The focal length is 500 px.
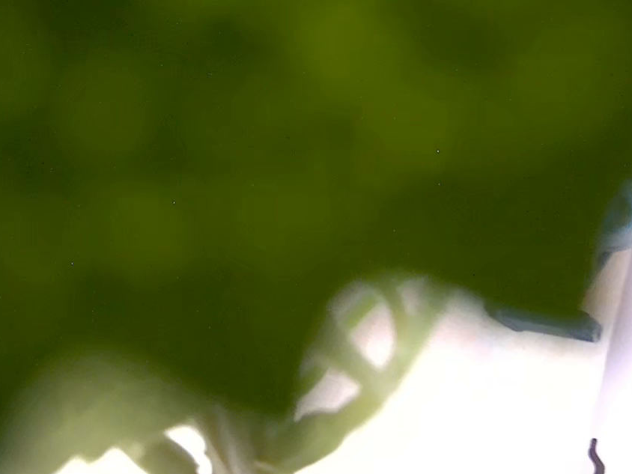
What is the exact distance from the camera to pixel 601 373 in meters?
0.633

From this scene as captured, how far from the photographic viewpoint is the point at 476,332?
15.66 inches

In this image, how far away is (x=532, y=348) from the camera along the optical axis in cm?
47.9

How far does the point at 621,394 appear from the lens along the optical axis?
694 millimetres

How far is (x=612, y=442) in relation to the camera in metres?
0.681

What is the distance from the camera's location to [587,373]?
592 mm

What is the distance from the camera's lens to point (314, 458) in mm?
77
